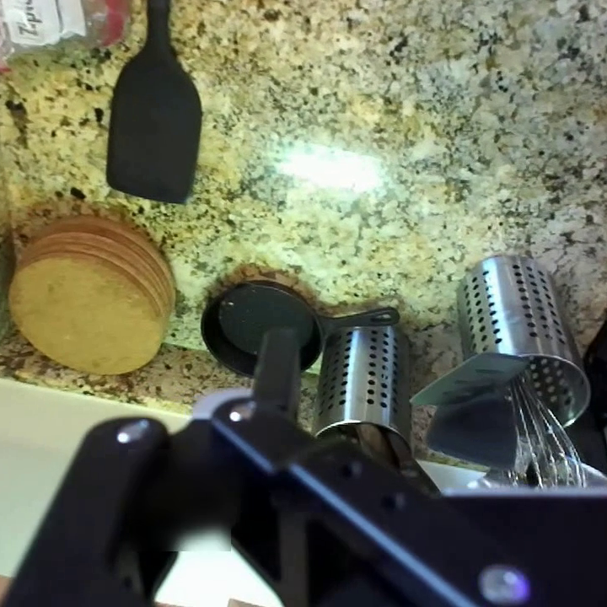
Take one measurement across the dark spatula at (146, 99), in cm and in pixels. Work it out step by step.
Actual span ≈ 9.1 cm
Endpoints: (113, 96), (201, 104)
Span in the image = √((201 − 113)² + (104 − 96)²) = 88 px
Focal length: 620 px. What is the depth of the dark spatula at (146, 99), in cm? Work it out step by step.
Distance = focal length × actual span / span in the image = 620 × 9.1 / 88 = 64.1 cm
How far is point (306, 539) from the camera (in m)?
0.099
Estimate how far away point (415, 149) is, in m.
0.657
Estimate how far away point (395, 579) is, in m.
0.076
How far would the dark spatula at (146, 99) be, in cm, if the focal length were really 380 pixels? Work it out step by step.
Distance = focal length × actual span / span in the image = 380 × 9.1 / 88 = 39.3 cm
